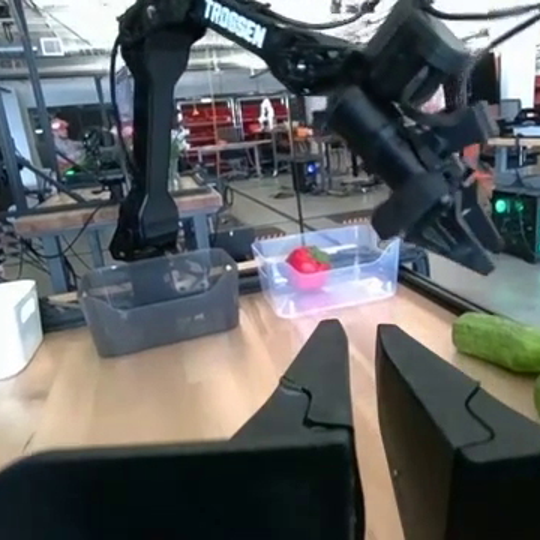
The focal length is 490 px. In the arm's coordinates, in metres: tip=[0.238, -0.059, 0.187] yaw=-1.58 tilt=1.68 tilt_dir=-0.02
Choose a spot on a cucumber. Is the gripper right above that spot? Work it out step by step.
Cucumber: at (497, 339)
Going straight down, the gripper lands: below the image
Offset right in the image ≈ 0.155 m
Offset up in the image ≈ 0.345 m
Image right, in the arm's axes = (cos(yaw), sin(yaw)) = (cos(-1.58), sin(-1.58)) = (-0.009, -1.000)
Image up, in the arm's axes = (-sin(yaw), cos(yaw)) = (1.000, -0.009)
Move = offset right · image right + offset up · image up = 0.155 · (-0.009, -1.000) + 0.345 · (1.000, -0.009) = (0.344, -0.158) m
Target = tip + move = (0.238, -0.059) + (0.344, -0.158) = (0.582, -0.217) m
Length of the move = √(0.344² + (-0.158)²) = 0.379 m
Lined up (within 0.02 m)? 0.379 ≥ 0.02, so no
